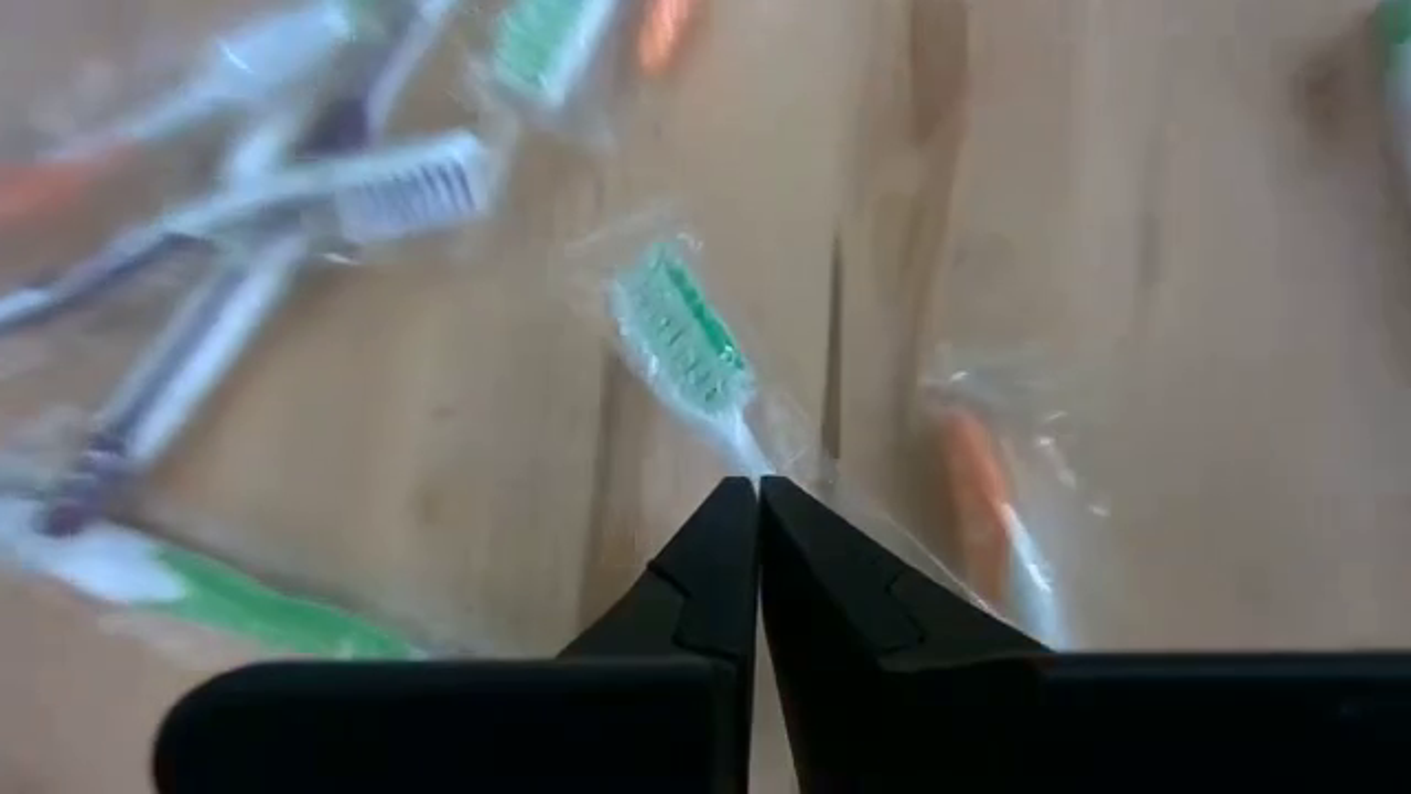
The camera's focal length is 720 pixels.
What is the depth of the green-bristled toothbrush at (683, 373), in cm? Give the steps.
Actual span ≈ 1.8 cm
Edges: (652, 390), (736, 345)
Span in pixels = √((736 − 652)² + (390 − 345)²) = 95 px
Depth = focal length × actual span ÷ span in pixels = 720 × 1.8 ÷ 95 = 13.6 cm
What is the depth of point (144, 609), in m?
0.151
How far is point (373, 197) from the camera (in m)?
0.134
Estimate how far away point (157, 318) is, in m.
0.152
